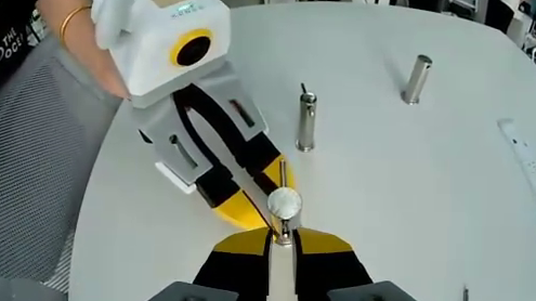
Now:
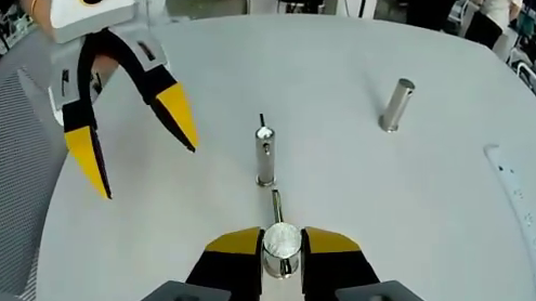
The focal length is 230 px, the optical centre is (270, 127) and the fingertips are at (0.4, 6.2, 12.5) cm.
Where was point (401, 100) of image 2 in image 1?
[420, 75]
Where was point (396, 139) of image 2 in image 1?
[418, 111]
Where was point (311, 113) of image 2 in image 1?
[339, 87]
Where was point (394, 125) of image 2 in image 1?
[415, 98]
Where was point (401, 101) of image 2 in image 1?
[420, 75]
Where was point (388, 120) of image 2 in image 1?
[409, 94]
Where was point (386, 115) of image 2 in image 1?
[407, 90]
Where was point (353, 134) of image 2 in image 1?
[378, 106]
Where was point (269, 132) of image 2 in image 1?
[312, 96]
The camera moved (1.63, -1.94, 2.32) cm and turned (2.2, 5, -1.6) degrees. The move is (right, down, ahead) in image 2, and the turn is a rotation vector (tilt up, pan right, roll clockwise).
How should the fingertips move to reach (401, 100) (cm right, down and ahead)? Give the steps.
In image 1: (420, 75)
Lens distortion: too large to triangulate
Estimated depth ≈ 21.6 cm
Right of the camera ≈ 13.9 cm
Down from the camera ≈ -2.9 cm
From the fingertips = (right, down, depth) − fingertips = (13.9, -2.9, 21.6) − (0.4, 6.2, 12.5) = (13.5, -9.1, 9.1) cm
Between the fingers? no
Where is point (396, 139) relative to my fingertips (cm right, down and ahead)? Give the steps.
In image 1: (418, 111)
Lens distortion: too large to triangulate
Estimated depth ≈ 23.8 cm
Right of the camera ≈ 14.6 cm
Down from the camera ≈ 1.3 cm
From the fingertips = (right, down, depth) − fingertips = (14.6, 1.3, 23.8) − (0.4, 6.2, 12.5) = (14.2, -4.9, 11.3) cm
Between the fingers? no
